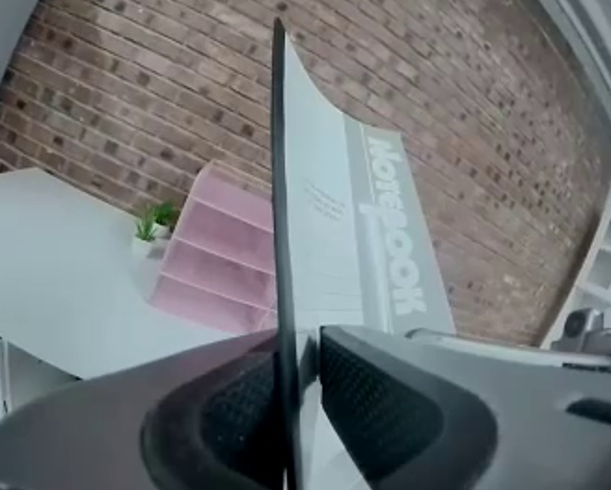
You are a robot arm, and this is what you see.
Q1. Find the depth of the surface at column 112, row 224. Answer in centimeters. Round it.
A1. approximately 69 centimeters

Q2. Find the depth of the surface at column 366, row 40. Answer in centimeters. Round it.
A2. approximately 77 centimeters

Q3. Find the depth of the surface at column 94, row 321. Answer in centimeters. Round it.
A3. approximately 41 centimeters

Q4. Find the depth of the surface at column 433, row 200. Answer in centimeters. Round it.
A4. approximately 107 centimeters

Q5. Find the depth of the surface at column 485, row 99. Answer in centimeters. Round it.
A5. approximately 97 centimeters

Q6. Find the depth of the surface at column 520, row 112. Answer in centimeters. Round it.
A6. approximately 105 centimeters

